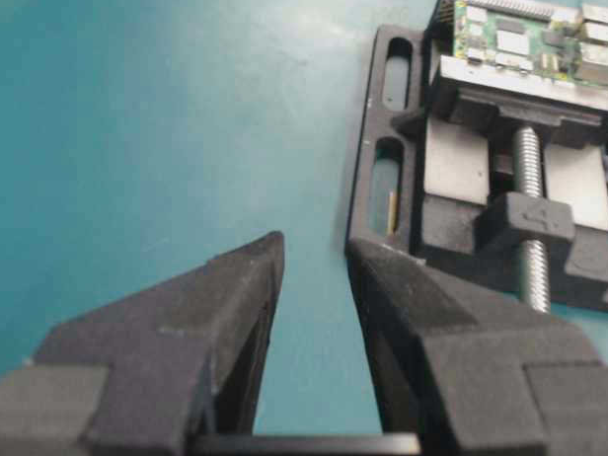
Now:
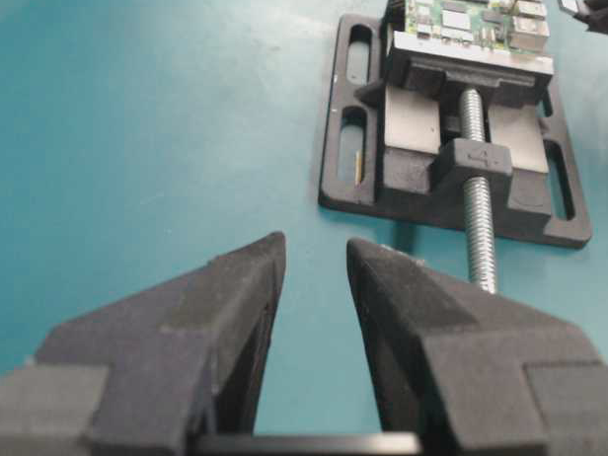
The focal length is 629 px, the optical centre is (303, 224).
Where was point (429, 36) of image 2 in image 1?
[481, 62]
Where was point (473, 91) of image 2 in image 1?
[529, 130]
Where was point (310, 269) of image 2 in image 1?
[332, 338]
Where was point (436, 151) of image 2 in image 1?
[484, 201]
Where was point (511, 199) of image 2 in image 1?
[569, 263]
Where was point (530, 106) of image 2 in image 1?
[593, 146]
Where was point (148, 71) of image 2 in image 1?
[159, 87]
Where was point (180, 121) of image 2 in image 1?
[191, 149]
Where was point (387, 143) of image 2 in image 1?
[427, 189]
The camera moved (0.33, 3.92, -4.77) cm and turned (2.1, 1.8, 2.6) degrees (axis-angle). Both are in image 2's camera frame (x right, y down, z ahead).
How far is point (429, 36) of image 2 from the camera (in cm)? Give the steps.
Match in image 1: (481, 62)
Lens distortion: small
Without the rotation = (481, 62) rotated by (-2.1, -1.8, -2.6) degrees = (452, 80)
Shift in y = 80 − 36 = 44 px
Pixels from centre = 80 − 224 = -144 px
Depth = (focal length × move down − pixels from centre × move ahead) / shift = (629 × 3.92 − (-144) × (-4.77)) / 44 = (2465.68 − 686.88) / 44 = 1778.8 / 44 = 40.4 cm
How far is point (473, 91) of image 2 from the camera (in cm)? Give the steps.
Match in image 1: (529, 130)
Lens distortion: small
Without the rotation = (529, 130) rotated by (-2.1, -1.8, -2.6) degrees = (502, 145)
Shift in y = 145 − 91 = 54 px
Pixels from centre = 145 − 224 = -79 px
Depth = (focal length × move down − pixels from centre × move ahead) / shift = (629 × 3.92 − (-79) × (-4.77)) / 54 = (2465.68 − 376.83) / 54 = 2088.85 / 54 = 38.7 cm
